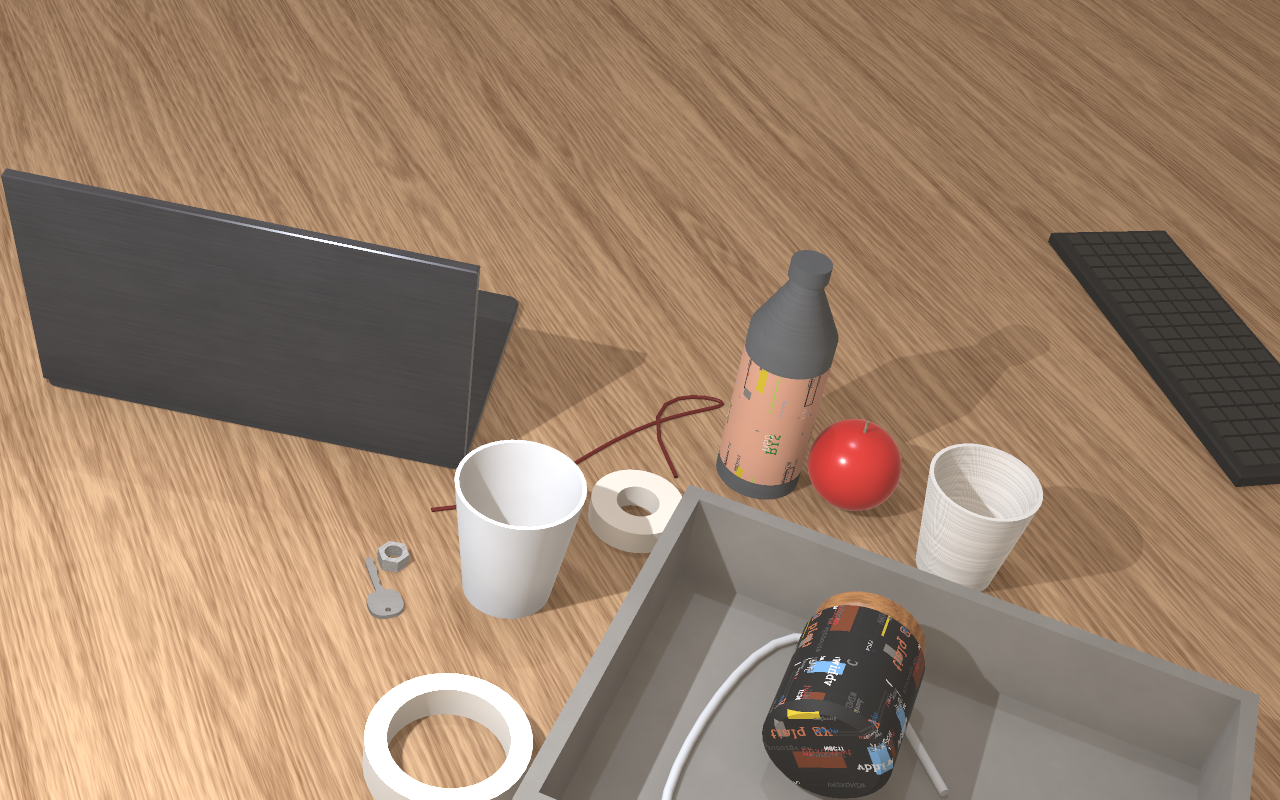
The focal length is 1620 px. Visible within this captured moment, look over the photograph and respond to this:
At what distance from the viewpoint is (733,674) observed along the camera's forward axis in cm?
109.1

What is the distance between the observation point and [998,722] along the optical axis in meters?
1.10

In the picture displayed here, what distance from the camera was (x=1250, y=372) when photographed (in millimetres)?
1452

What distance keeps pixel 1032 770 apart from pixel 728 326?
1.627 ft

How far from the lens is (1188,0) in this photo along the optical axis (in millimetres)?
2142

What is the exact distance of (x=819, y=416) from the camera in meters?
1.34

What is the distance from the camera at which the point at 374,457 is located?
1.22 meters

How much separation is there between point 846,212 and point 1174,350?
0.34 m

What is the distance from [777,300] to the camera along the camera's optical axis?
1.16 metres

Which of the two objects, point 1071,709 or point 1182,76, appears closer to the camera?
point 1071,709

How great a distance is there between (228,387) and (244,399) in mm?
15

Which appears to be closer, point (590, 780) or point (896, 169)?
point (590, 780)

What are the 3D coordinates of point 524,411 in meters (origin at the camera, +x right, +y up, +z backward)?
(-0.091, -0.009, -1.284)

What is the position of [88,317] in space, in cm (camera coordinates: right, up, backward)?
(-39.4, 5.9, -115.9)

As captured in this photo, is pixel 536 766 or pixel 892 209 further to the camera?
pixel 892 209

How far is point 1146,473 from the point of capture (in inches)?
52.89

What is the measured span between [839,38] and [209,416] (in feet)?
3.21
